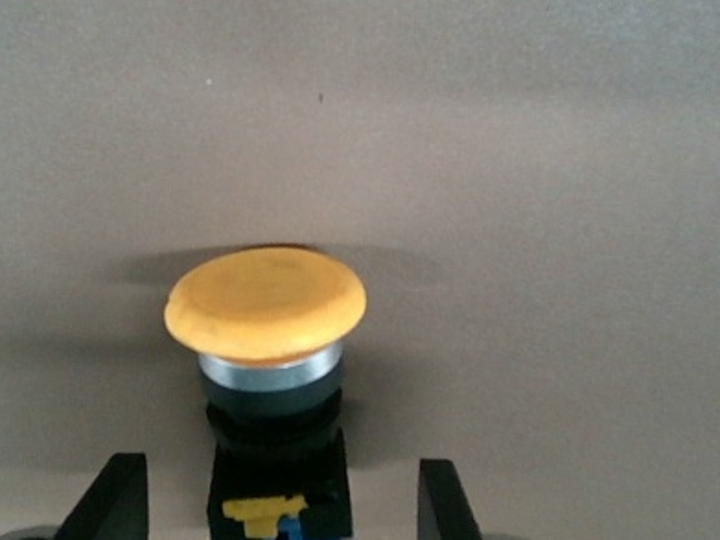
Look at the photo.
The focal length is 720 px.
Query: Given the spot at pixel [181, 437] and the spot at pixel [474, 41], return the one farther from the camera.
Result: The spot at pixel [181, 437]
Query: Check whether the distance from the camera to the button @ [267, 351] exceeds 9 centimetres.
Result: Yes
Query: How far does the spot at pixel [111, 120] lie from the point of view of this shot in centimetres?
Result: 14.1 centimetres
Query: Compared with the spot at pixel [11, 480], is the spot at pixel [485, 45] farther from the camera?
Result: No
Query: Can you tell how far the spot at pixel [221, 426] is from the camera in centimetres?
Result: 14.0 centimetres
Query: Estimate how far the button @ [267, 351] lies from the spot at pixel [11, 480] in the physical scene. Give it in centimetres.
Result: 9.7 centimetres
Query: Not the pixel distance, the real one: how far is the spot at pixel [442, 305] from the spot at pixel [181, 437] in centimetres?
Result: 7.2 centimetres
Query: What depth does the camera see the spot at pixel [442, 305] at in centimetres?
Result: 16.5 centimetres
